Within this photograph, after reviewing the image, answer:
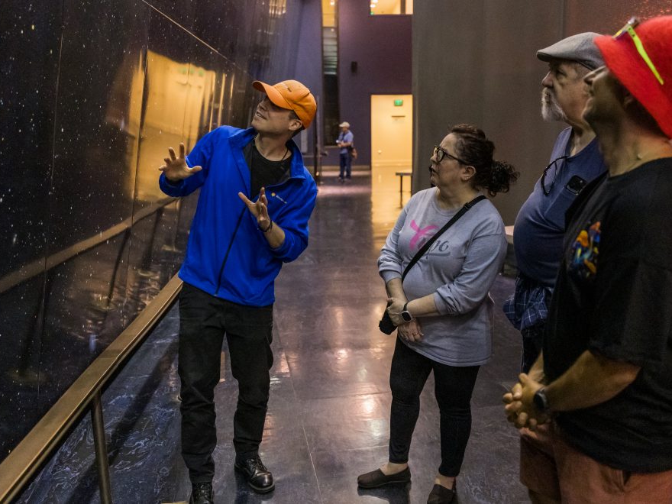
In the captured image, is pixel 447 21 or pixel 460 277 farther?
pixel 447 21

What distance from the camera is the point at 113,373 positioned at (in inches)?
117

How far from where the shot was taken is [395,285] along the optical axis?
2817mm

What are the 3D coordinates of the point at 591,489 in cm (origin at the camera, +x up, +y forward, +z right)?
(-56, 151, 61)

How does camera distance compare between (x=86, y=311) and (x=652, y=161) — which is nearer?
(x=652, y=161)

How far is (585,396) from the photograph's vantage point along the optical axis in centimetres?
142

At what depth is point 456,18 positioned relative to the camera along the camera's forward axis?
8.98 m

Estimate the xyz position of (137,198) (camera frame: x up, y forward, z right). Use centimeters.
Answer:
(33, 396, -122)

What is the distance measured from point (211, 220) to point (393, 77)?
83.6 ft

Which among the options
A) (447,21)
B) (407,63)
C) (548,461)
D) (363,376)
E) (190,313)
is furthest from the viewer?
(407,63)

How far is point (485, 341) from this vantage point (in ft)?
8.95

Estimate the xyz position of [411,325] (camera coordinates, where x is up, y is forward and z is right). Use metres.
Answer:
(-0.31, 2.72, 0.32)

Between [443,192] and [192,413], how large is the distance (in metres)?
1.44

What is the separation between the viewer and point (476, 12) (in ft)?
28.1

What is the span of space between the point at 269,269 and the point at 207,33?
385 cm

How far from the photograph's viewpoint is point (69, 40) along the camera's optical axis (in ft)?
7.88

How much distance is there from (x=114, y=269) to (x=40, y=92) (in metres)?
1.55

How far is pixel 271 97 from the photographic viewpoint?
273cm

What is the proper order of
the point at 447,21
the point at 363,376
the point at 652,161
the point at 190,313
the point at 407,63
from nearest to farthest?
the point at 652,161, the point at 190,313, the point at 363,376, the point at 447,21, the point at 407,63

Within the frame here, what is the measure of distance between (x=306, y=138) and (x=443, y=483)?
18778 mm

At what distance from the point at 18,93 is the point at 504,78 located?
6.86 m

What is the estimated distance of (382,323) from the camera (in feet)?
9.47
